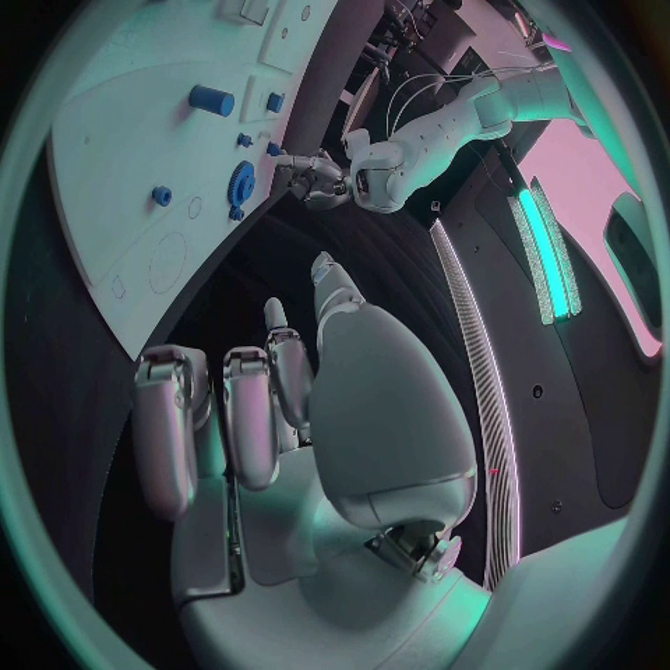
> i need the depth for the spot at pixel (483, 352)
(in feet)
4.2 ft.
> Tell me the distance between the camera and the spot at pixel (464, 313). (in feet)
5.3 ft.
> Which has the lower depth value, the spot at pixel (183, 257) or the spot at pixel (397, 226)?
The spot at pixel (183, 257).
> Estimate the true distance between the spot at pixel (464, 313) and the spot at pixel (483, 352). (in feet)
1.5 ft.
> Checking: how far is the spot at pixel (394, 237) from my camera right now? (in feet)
5.2 ft.
